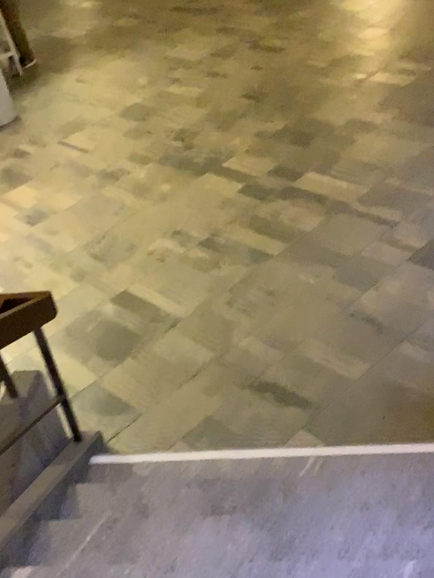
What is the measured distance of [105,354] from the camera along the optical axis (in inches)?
179

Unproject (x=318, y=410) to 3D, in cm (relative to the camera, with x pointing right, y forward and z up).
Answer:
(52, 388, -63)

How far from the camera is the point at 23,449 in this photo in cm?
352

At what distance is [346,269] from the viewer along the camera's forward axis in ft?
16.2

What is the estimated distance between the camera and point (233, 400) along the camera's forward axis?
406 cm

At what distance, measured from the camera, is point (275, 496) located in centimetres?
312

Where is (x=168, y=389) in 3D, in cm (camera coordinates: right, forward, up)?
(-27, 420, -57)

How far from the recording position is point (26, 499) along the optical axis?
3.11 metres

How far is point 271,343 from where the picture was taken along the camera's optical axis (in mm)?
4421

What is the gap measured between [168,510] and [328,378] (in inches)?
53.6

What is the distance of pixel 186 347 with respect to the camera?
4510 millimetres

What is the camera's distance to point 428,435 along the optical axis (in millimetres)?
3629

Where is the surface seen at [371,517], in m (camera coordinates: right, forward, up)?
(0.59, 2.85, -0.88)
